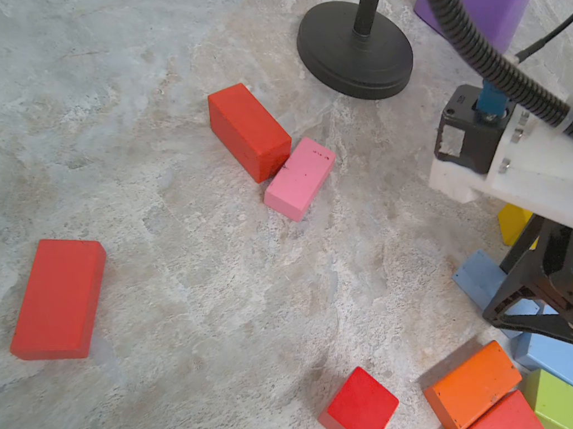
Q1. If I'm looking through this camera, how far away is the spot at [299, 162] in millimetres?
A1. 273

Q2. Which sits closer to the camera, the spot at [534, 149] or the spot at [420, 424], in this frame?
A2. spot at [534, 149]

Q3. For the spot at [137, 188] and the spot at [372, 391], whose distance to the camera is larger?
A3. spot at [137, 188]

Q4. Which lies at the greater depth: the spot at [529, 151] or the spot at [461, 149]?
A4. spot at [461, 149]

